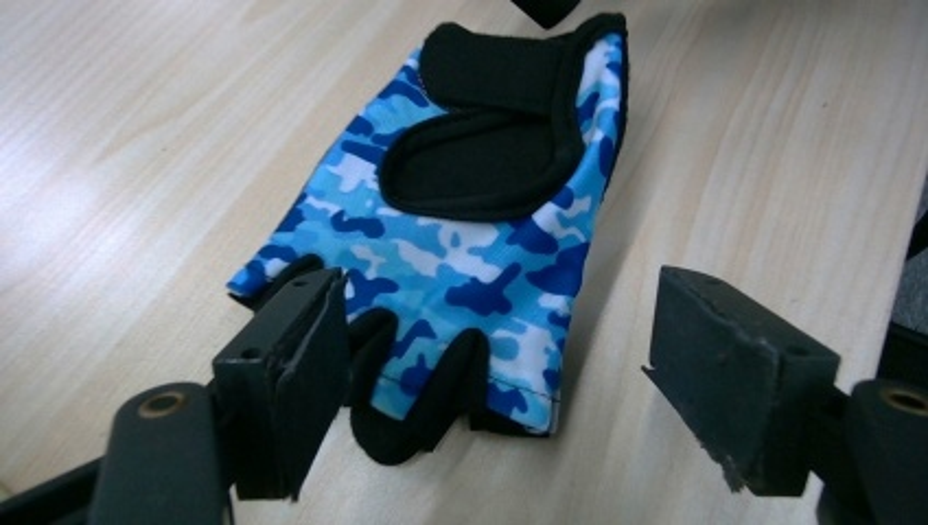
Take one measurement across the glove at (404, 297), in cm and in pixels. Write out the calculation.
Actual size ≈ 12.0 cm
Opposite edges: (369, 452), (467, 31)
Size in the image = sqrt((467 - 369)^2 + (452 - 31)^2) = 432 px
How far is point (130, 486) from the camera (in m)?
0.049
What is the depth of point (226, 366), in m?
0.063
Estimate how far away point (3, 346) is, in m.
0.155
